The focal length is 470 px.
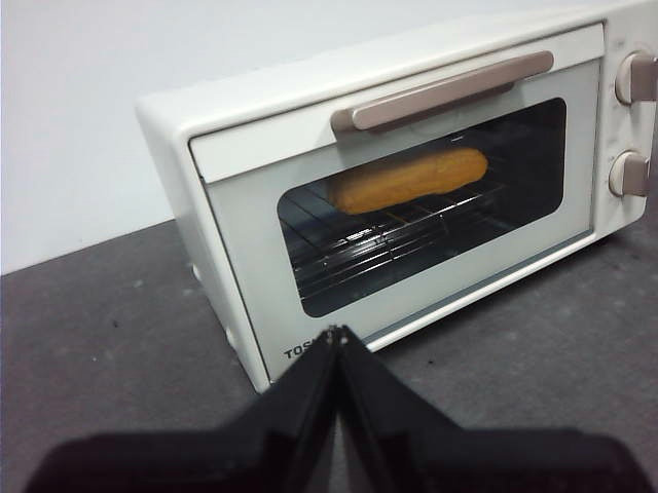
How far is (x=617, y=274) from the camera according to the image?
389 millimetres

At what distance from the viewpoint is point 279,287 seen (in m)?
0.272

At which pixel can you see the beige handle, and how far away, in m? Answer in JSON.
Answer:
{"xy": [441, 91], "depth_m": 0.240}

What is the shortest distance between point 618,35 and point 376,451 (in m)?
0.358

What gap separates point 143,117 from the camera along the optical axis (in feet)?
1.025

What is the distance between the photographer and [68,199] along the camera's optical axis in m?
0.655

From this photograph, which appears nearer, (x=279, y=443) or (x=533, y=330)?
(x=279, y=443)

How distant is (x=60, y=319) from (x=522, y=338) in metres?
0.462

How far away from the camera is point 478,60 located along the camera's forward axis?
0.276 meters

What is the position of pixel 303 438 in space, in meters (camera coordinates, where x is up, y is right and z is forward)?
(-0.032, -0.005, 0.078)

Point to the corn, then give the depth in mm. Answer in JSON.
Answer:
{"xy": [409, 180], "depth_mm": 365}

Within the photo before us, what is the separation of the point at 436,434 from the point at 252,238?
0.680 feet

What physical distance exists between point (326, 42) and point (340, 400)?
2.342 feet

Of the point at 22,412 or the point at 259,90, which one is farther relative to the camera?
the point at 22,412

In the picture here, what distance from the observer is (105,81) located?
62.2 centimetres

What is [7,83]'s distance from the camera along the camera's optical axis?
57.6 centimetres

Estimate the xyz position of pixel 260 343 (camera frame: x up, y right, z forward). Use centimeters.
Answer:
(-5.8, -4.5, 27.9)

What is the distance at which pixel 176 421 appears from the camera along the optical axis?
334 millimetres

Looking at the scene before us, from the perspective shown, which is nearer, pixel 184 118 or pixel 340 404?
pixel 340 404
